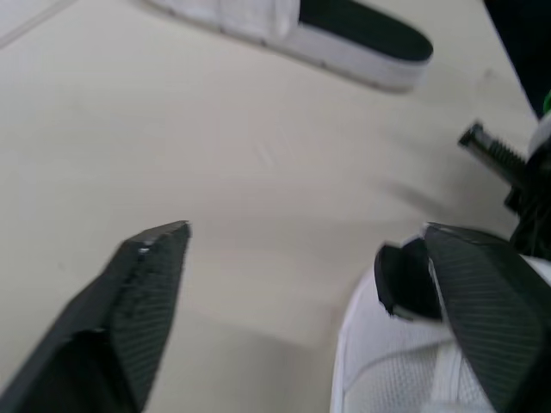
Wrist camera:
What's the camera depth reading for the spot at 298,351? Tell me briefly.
Roughly 0.134 m.
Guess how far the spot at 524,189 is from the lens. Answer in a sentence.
Its depth is about 0.179 m.
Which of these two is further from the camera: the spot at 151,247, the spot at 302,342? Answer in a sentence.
I'd go with the spot at 302,342.
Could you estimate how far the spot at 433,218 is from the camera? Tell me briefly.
About 0.199 m.
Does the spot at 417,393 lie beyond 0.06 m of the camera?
Yes.
